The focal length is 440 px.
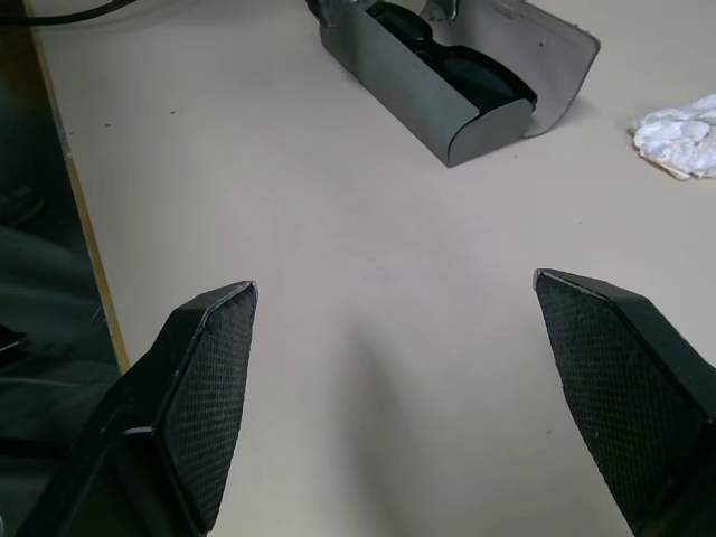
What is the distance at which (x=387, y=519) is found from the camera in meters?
0.130

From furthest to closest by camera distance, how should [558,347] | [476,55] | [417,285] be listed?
[476,55] → [417,285] → [558,347]

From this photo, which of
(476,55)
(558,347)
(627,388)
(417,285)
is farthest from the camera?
(476,55)

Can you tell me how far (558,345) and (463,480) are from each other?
0.213 ft

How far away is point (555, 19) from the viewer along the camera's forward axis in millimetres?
244

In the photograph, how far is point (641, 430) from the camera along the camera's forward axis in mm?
65

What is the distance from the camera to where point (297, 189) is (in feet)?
0.715

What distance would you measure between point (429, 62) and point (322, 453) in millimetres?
210

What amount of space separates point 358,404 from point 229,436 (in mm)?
80

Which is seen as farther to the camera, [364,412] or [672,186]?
[672,186]

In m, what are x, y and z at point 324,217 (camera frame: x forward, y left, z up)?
(0.208, 0.012, 0.023)

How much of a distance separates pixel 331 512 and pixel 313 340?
0.059 meters

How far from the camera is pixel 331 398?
0.153 m

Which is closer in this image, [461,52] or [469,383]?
[469,383]

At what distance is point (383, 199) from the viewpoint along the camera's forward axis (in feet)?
0.713

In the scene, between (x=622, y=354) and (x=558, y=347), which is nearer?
(x=622, y=354)

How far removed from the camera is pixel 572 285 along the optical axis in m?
0.086

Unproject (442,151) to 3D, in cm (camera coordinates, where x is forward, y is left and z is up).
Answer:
(23.3, -4.9, 6.1)

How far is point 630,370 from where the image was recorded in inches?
2.64

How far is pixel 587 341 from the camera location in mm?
79

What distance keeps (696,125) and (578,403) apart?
0.775 feet

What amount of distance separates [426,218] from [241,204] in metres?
0.089

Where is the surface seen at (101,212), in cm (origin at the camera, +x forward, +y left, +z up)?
(20.7, 11.8, 2.6)
